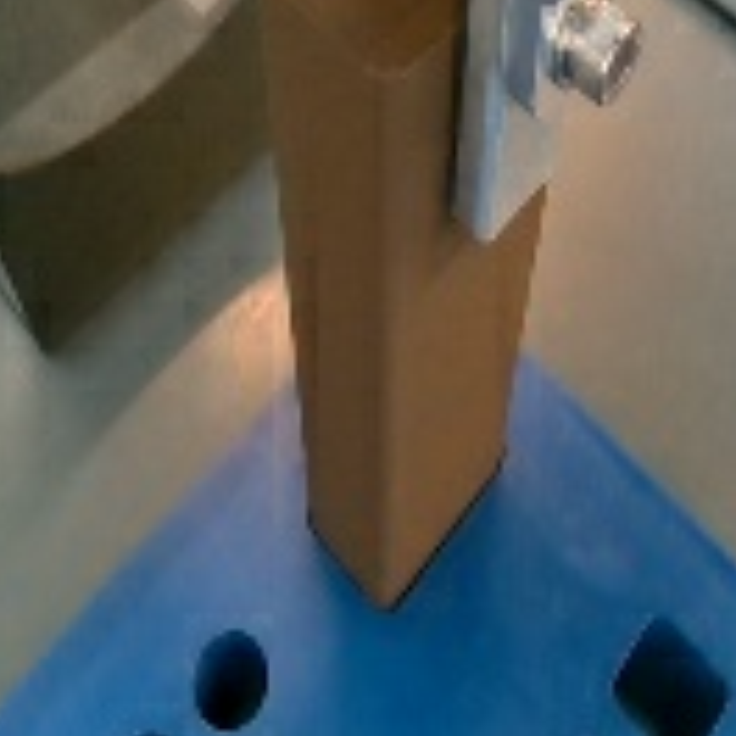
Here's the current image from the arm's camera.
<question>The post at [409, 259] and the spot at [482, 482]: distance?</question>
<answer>approximately 9.2 cm</answer>
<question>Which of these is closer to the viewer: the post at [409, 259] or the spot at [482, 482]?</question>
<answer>the post at [409, 259]</answer>
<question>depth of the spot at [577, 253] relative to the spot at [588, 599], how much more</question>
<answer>approximately 10.3 cm</answer>
